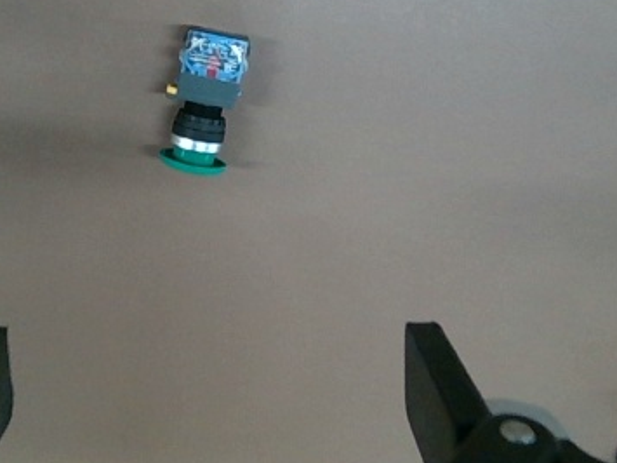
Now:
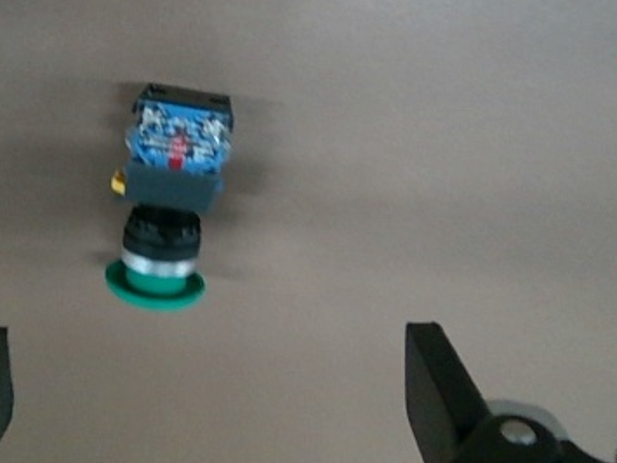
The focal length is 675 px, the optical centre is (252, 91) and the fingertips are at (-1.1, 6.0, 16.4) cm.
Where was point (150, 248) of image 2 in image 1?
[192, 131]
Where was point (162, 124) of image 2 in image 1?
[204, 46]
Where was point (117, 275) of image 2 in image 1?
[168, 151]
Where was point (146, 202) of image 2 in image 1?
[191, 100]
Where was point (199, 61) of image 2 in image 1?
[225, 11]
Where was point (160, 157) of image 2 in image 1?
[202, 69]
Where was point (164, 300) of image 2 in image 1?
[201, 167]
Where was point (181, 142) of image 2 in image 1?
[216, 59]
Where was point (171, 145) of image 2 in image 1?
[209, 60]
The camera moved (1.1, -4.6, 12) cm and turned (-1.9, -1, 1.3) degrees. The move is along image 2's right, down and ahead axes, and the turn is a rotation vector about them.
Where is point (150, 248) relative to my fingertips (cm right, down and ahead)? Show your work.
In image 1: (192, 131)
Lens distortion: small
With the camera's turn undone = (192, 131) rotated by (1.9, 1, -1.3) degrees = (205, 110)
Shift in y = 110 - 248 = -138 px
Pixels from centre = 110 - 91 = 19 px
Depth = (focal length × move down - pixels from centre × move ahead) / shift = (675 × (-4.6) - 19 × 12) / (-138) = (-3105 - 228) / (-138) = -3333 / (-138) = 24.2 cm
Right of the camera = (x - centre x) × depth / focal length = (150 - 252) × 24.2 / 675 = -3.7 cm
Down from the camera = (y - centre y) × depth / focal length = (248 - 91) × 24.2 / 675 = 5.6 cm
Offset = (right, down, depth) - fingertips = (-3.7, 5.6, 24.2) - (-1.1, 6.0, 16.4) = (-2.6, -0.4, 7.8) cm
If I closed now, would that point be between the fingertips? no
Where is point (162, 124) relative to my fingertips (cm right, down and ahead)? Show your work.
In image 1: (204, 46)
Lens distortion: small
With the camera's turn undone = (204, 46) rotated by (1.9, 1, -1.3) degrees = (214, 24)
Shift in y = 24 - 124 = -100 px
Pixels from centre = 24 - 91 = -67 px
Depth = (focal length × move down - pixels from centre × move ahead) / shift = (675 × (-4.6) - (-67) × 12) / (-100) = (-3105 - (-804)) / (-100) = -2301 / (-100) = 23.0 cm
Right of the camera = (x - centre x) × depth / focal length = (162 - 252) × 23.0 / 675 = -3.1 cm
Down from the camera = (y - centre y) × depth / focal length = (124 - 91) × 23.0 / 675 = 1.1 cm
Offset = (right, down, depth) - fingertips = (-3.1, 1.1, 23.0) - (-1.1, 6.0, 16.4) = (-2.0, -4.9, 6.6) cm
If I closed now, would that point be between the fingertips? no
